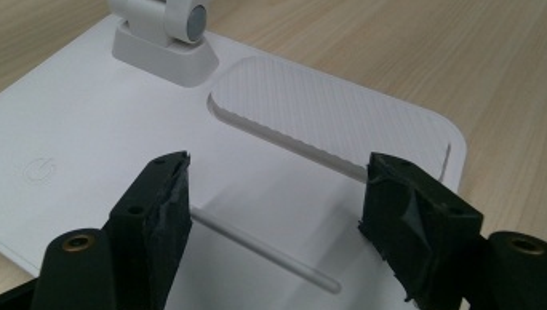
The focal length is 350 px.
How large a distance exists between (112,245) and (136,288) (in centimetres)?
1.1

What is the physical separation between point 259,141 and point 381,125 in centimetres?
4.8

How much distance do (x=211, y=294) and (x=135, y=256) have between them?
0.029 m

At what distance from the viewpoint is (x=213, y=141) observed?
11.9 centimetres

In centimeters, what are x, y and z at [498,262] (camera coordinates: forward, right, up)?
(6.4, 4.0, -1.9)

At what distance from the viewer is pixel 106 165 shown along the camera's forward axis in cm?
11.2

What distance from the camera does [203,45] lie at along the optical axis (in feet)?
0.477

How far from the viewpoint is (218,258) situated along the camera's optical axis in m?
0.092

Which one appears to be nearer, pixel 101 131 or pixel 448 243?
pixel 448 243

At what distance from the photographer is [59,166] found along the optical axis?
0.361ft

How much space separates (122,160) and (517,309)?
0.108 meters

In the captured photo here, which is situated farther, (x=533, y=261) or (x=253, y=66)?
(x=253, y=66)

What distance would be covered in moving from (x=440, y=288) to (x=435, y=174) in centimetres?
4.6

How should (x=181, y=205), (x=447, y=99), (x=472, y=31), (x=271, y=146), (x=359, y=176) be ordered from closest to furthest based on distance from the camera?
(x=181, y=205) → (x=359, y=176) → (x=271, y=146) → (x=447, y=99) → (x=472, y=31)

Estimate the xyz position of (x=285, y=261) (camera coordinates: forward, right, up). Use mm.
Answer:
(92, 3, -28)

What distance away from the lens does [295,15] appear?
21.7 centimetres

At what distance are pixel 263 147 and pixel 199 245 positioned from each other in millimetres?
49

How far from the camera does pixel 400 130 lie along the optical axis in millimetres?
134

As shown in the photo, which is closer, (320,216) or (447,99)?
(320,216)

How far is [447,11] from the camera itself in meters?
0.234

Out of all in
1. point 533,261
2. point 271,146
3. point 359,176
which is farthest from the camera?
point 271,146

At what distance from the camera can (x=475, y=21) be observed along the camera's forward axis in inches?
9.00

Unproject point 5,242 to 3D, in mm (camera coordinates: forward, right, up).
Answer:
(93, -77, -25)
